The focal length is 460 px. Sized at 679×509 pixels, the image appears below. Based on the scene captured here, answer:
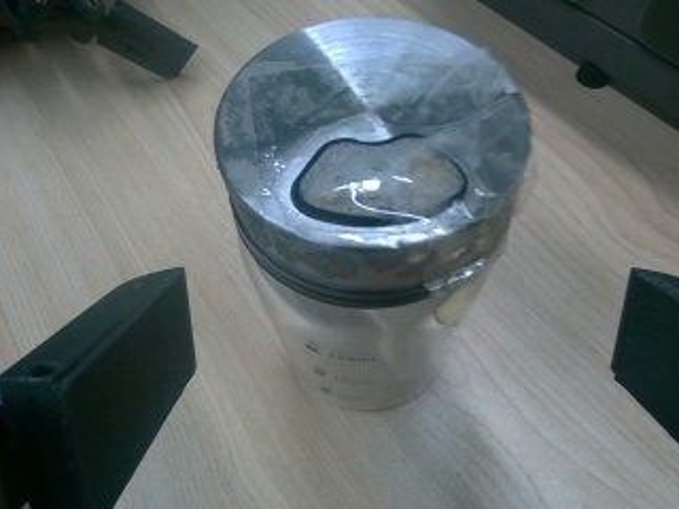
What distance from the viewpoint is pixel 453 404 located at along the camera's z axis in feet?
0.50

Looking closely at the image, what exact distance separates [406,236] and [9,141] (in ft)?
0.78

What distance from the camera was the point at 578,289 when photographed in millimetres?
167

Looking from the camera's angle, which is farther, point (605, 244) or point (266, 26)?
point (266, 26)

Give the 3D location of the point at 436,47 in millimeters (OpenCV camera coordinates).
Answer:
(17, -37, 82)

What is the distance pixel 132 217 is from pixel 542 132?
184mm

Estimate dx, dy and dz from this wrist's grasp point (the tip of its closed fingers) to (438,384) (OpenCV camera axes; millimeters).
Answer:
(19, 36, 43)

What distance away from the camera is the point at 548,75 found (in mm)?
223

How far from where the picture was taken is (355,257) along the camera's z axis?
66mm

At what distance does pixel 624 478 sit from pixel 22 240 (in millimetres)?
239

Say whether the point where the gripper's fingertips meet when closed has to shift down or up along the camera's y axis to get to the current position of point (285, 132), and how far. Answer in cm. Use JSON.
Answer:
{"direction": "up", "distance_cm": 2.9}

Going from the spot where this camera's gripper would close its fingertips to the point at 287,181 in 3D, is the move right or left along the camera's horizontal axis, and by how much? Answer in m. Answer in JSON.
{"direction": "left", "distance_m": 0.022}

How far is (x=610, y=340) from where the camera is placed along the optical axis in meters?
0.16

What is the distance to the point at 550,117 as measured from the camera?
209 millimetres

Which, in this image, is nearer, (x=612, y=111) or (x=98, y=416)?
(x=98, y=416)

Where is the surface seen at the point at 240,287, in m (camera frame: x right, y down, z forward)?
(-0.038, 0.013, 0.178)

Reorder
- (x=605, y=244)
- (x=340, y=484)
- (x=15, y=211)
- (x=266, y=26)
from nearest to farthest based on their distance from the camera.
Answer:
(x=340, y=484), (x=605, y=244), (x=15, y=211), (x=266, y=26)

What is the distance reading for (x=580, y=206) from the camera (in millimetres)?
184

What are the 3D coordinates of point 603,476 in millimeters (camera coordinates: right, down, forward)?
(82, 69, 137)

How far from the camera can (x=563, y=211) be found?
184mm

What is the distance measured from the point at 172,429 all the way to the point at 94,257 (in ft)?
0.26

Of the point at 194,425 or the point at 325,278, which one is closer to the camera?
the point at 325,278

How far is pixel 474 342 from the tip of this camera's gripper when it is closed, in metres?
0.06

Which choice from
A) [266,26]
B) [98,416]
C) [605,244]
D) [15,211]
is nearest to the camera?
[98,416]

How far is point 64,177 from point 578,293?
222mm

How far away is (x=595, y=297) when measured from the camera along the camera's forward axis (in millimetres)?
165
